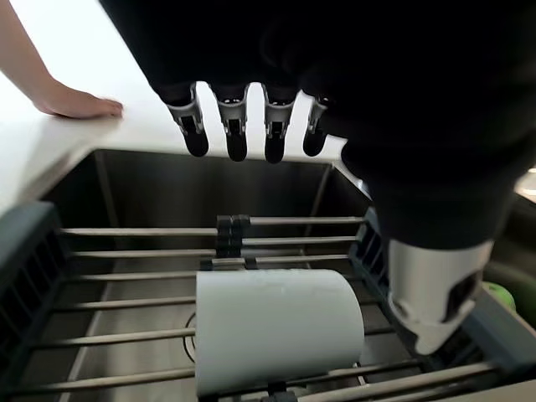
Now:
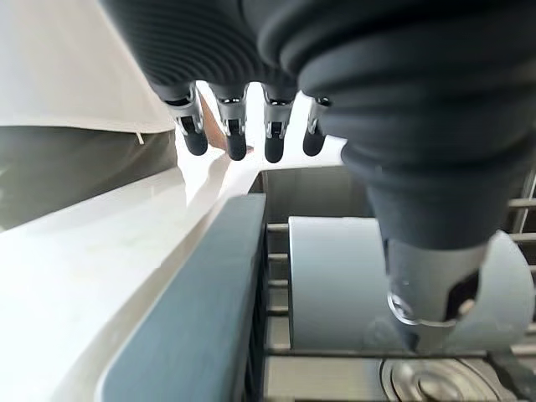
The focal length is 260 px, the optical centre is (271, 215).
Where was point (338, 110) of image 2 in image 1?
on the gripper
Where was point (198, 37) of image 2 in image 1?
on the gripper
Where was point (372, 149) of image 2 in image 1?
on the gripper
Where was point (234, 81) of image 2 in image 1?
on the gripper
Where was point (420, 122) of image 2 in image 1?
on the gripper
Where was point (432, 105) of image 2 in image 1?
on the gripper
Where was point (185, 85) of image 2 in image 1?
on the gripper
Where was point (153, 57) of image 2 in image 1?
on the gripper
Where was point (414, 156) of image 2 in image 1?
on the gripper
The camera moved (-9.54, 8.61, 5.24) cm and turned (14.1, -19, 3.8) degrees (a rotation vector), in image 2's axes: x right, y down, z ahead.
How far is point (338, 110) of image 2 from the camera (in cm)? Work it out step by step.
In image 1: it moves with the camera, so can't triangulate
Depth ≈ 6.2 cm
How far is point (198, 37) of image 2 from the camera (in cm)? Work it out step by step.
In image 1: it moves with the camera, so can't triangulate
Depth ≈ 6.9 cm
